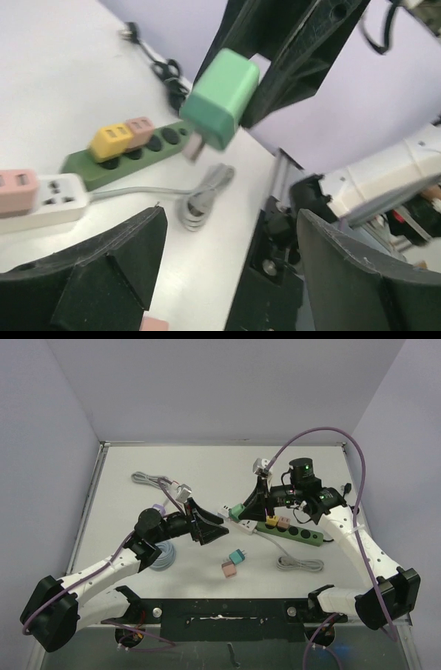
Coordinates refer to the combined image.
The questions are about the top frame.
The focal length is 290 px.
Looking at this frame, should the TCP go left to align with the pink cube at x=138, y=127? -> yes
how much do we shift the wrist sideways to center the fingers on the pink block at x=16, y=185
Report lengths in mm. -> 194 millimeters to the left
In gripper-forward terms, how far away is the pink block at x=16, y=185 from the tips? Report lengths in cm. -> 7.2 centimeters
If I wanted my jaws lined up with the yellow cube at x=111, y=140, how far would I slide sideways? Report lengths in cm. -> 15.4 centimeters to the left
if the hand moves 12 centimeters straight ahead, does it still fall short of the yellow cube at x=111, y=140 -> yes
